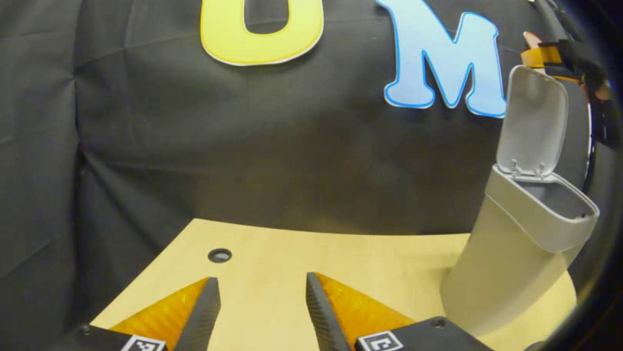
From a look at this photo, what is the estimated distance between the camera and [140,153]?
584 millimetres

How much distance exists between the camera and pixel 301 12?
444 mm

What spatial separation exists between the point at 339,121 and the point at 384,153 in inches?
5.26

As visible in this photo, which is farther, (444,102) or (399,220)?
(399,220)

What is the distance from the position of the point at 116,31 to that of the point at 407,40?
803mm

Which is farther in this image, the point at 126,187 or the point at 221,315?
the point at 126,187

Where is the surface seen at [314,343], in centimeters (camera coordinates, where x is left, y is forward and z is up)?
(-2.4, 33.0, -32.6)

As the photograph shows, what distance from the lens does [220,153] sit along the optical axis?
1.898 ft

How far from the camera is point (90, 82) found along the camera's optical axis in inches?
19.05

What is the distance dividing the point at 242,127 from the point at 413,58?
0.44 m

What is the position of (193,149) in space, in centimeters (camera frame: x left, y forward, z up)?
(30.1, 57.5, 7.8)

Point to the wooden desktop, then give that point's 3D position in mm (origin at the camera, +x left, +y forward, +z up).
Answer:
[258, 257], at (120, 551, -226)

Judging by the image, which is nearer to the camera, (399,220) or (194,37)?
(194,37)

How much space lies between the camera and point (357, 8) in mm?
435

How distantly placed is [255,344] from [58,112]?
3.068 feet

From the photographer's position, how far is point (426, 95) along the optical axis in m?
0.49

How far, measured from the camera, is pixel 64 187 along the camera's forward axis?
1.650 ft

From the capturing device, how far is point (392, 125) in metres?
0.52
